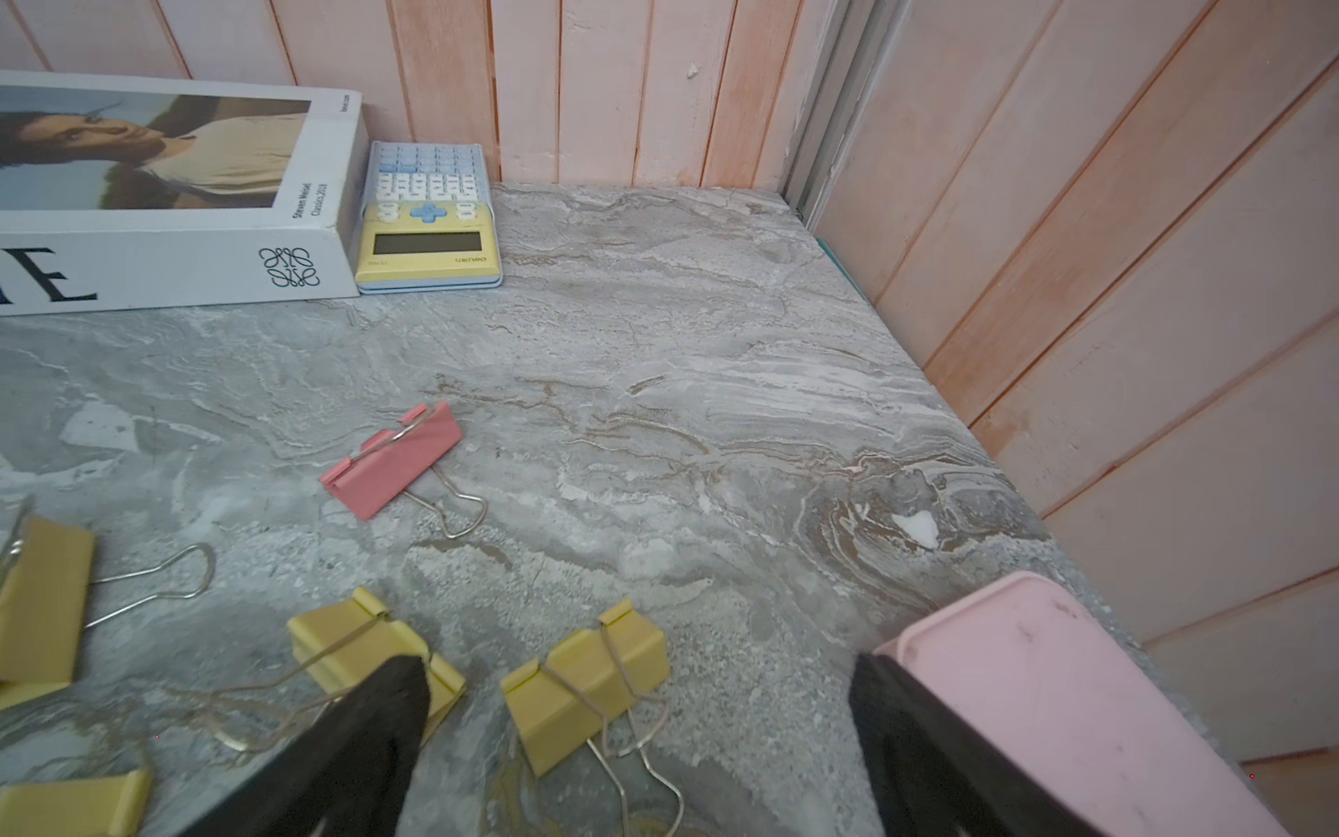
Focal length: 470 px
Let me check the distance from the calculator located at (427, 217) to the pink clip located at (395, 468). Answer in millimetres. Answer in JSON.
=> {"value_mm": 178}
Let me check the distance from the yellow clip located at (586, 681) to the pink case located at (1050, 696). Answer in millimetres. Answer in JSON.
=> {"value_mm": 152}
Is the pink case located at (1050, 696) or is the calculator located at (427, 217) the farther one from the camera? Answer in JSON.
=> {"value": "calculator"}
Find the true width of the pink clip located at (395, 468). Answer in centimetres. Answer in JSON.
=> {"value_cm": 2.3}
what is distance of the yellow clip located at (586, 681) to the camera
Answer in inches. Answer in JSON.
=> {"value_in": 5.8}
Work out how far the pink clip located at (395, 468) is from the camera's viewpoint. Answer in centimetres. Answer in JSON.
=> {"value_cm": 19.2}
